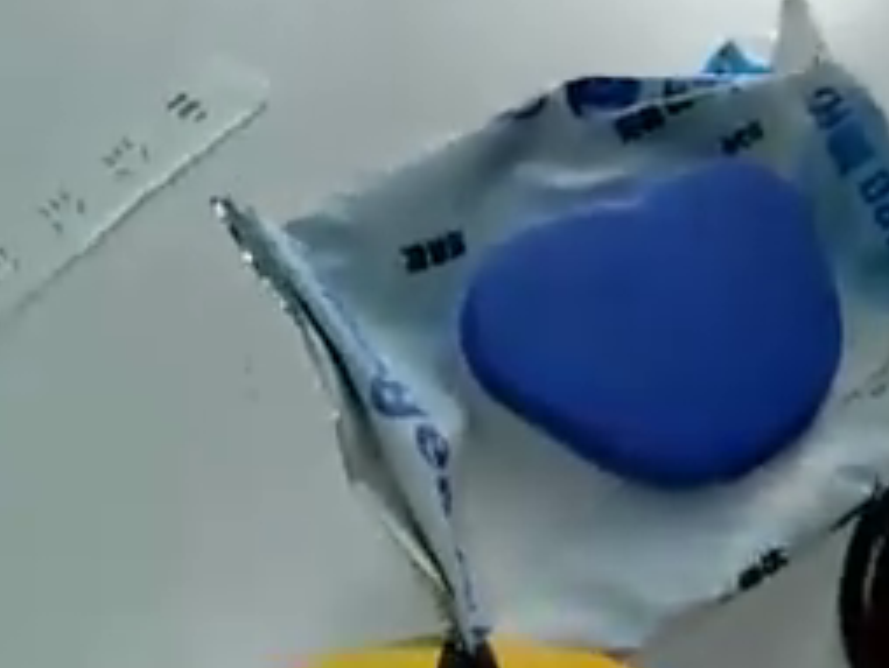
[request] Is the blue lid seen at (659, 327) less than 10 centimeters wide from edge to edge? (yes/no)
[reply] yes
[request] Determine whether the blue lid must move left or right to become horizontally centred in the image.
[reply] left
